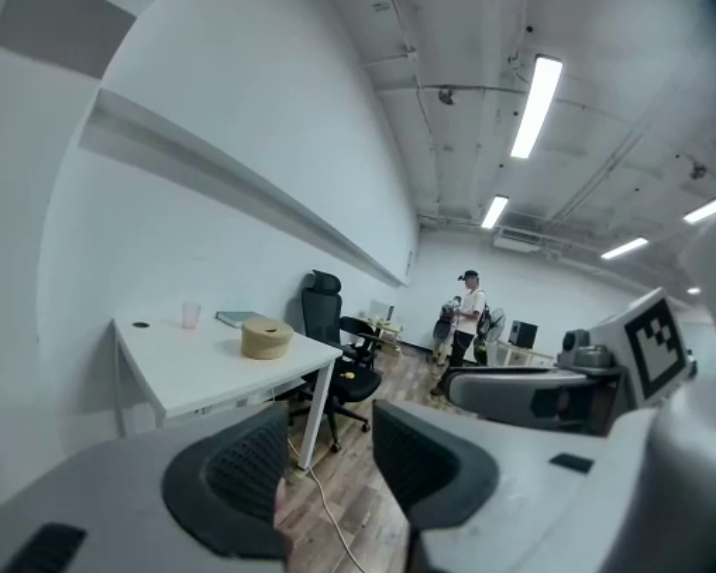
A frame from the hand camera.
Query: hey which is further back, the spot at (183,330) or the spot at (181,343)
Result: The spot at (183,330)
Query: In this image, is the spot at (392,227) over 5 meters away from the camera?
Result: No
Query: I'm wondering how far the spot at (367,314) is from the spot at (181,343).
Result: 2.82 meters
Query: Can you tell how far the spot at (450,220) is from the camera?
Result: 4.80 meters
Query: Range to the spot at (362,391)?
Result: 1.32 meters
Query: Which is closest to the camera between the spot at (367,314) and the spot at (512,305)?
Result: The spot at (367,314)
